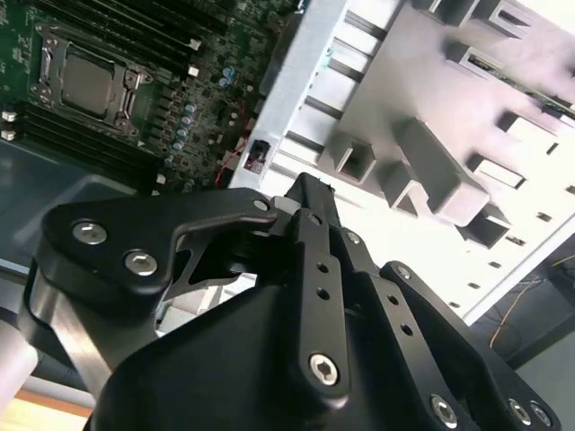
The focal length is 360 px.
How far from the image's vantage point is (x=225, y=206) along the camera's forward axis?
0.348 ft

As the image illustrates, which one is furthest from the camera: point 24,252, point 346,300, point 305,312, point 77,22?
point 77,22

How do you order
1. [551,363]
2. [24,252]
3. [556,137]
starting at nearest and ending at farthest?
[24,252], [556,137], [551,363]

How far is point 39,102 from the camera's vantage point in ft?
1.105

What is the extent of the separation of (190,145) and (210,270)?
26.8 centimetres

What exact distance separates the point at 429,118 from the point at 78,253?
0.342 meters

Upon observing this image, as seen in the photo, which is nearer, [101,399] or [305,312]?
[101,399]

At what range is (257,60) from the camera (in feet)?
1.016

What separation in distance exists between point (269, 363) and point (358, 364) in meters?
0.022

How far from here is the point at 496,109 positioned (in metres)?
0.334

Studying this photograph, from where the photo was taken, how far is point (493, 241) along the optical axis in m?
0.372

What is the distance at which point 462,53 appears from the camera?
29.4 cm

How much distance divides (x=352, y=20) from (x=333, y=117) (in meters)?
0.086

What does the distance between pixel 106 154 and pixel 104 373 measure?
1.132 ft

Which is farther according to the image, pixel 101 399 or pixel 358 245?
pixel 358 245

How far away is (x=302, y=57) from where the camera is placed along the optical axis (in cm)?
16.8

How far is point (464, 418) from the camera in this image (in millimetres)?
66

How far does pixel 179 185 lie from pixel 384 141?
0.715 feet

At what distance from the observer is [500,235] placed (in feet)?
1.202

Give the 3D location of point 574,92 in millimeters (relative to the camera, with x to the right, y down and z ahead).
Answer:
(264, -111, 323)

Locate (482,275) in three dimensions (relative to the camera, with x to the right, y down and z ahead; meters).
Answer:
(0.253, 0.080, 0.454)

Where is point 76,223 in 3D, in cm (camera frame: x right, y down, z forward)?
(-4.5, 0.2, 7.6)

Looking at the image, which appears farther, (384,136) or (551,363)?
(551,363)
